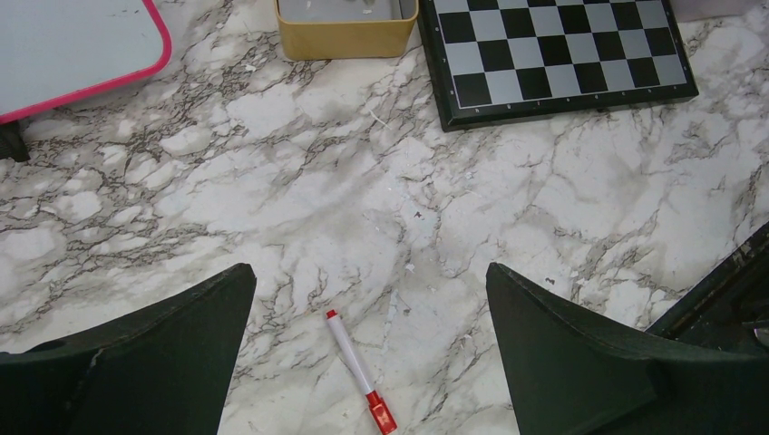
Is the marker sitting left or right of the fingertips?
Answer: Left
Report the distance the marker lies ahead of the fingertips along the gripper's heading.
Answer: 3 cm
